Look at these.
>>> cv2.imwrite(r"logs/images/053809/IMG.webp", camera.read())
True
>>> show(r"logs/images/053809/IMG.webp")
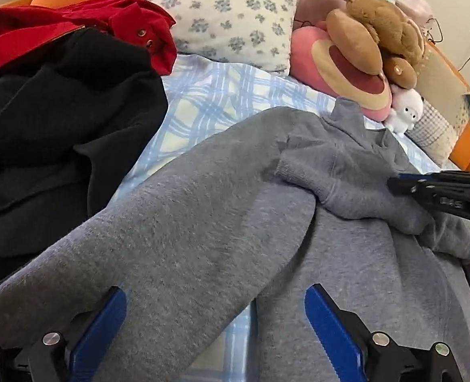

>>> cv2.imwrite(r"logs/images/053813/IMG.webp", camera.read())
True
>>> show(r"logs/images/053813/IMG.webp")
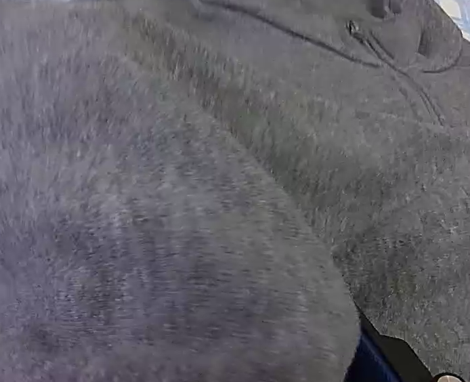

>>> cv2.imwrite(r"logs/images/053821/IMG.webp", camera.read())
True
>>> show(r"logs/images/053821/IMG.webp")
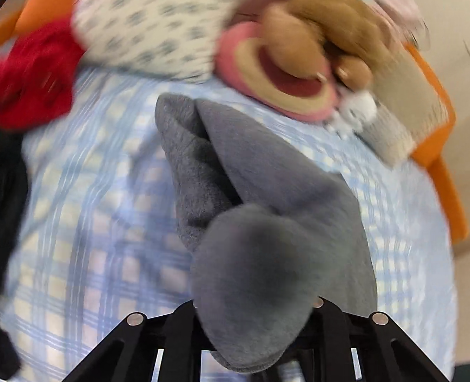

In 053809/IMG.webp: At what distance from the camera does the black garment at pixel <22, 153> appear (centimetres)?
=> 14.9
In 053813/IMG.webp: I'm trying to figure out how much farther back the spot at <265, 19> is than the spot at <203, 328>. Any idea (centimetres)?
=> 13.0
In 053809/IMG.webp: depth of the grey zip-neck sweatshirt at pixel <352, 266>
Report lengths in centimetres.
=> 19.1
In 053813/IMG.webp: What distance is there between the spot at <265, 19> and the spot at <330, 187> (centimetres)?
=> 11.3
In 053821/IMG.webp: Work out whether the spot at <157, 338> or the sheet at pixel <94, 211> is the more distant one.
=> sheet at pixel <94, 211>
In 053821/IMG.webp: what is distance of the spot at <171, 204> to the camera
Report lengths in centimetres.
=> 27.6
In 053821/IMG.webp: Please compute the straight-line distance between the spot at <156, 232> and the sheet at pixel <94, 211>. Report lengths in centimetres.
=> 10.1
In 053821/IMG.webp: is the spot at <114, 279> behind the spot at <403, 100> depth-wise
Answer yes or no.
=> No.
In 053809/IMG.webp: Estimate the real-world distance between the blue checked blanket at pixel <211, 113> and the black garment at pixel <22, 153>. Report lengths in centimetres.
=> 22.2
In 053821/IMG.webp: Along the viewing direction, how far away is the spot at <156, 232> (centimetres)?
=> 24.9
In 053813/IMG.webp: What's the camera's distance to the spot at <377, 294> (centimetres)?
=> 12.8
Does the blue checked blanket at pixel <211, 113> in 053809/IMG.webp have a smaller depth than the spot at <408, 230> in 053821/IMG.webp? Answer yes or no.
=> Yes.
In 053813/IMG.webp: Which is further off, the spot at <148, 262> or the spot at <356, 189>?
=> spot at <356, 189>
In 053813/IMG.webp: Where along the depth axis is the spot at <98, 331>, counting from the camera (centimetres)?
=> 8.0
